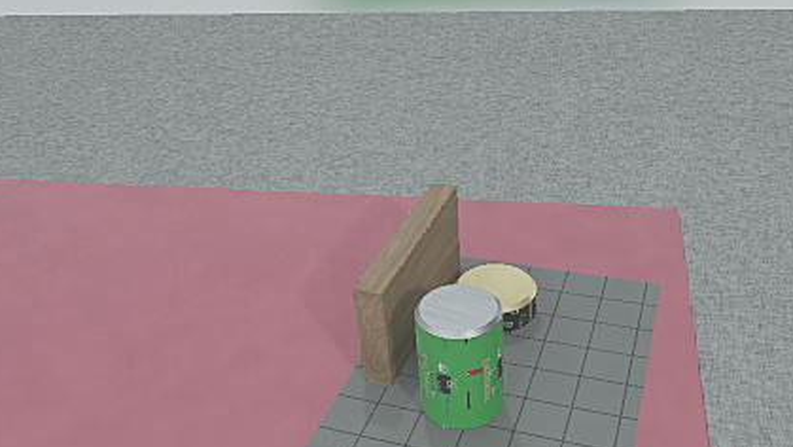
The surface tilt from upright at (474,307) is 90°.
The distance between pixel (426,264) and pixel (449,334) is 164 millimetres.
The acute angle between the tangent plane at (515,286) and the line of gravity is 90°.
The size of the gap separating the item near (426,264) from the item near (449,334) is 33 millimetres.
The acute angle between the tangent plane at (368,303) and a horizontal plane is 90°.
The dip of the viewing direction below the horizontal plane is 30°.
